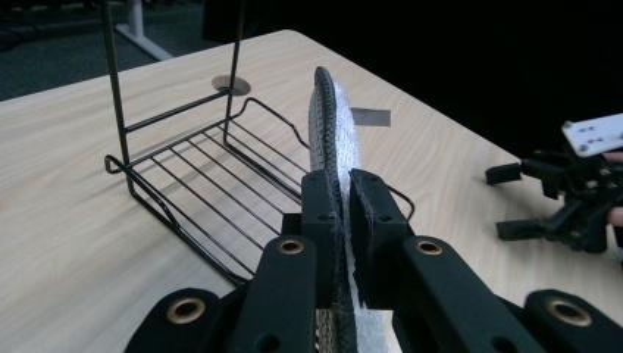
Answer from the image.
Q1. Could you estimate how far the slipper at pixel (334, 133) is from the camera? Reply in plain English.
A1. From the lens, the slipper at pixel (334, 133) is about 134 mm away.

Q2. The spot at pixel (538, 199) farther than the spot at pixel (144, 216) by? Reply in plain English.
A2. The distance from the camera to the spot at pixel (538, 199) exceeds that to the spot at pixel (144, 216) by 189 mm.

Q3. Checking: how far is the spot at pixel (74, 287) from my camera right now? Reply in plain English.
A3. The spot at pixel (74, 287) lies at roughly 199 mm from the camera.

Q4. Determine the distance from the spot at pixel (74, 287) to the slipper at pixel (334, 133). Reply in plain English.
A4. The 3D distance between the spot at pixel (74, 287) and the slipper at pixel (334, 133) comes to 193 mm.

